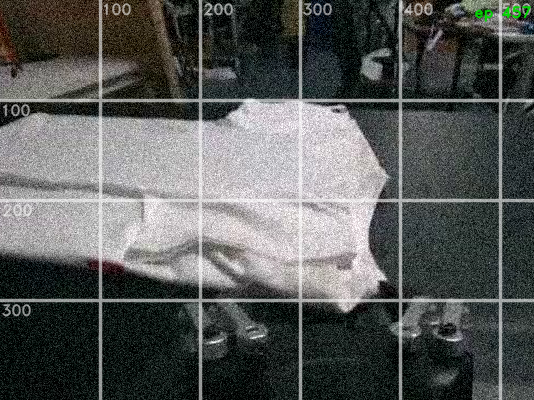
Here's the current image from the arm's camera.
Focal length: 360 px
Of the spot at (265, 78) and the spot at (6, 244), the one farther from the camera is the spot at (265, 78).
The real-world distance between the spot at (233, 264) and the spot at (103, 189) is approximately 20 centimeters.
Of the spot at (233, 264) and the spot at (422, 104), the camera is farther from the spot at (422, 104).
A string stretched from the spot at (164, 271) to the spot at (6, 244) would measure 15 centimeters.
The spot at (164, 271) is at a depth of 27 centimeters.
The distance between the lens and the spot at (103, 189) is 38 centimeters.
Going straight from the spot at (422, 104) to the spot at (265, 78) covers 336 centimeters.
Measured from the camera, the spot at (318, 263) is 25 centimeters away.
